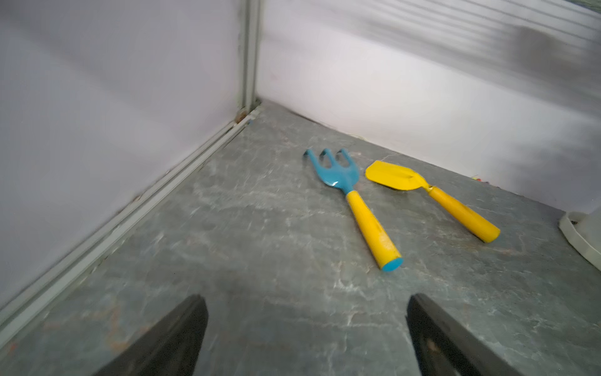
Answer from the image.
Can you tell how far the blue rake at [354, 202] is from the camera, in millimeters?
I'd estimate 281 mm.
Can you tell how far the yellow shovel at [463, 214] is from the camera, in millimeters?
I'd estimate 307 mm.
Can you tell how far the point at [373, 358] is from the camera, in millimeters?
I'd estimate 175 mm.
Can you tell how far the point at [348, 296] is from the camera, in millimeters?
I'd estimate 207 mm.
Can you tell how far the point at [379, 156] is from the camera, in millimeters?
I'd estimate 426 mm.
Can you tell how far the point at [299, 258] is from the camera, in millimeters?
I'd estimate 225 mm.
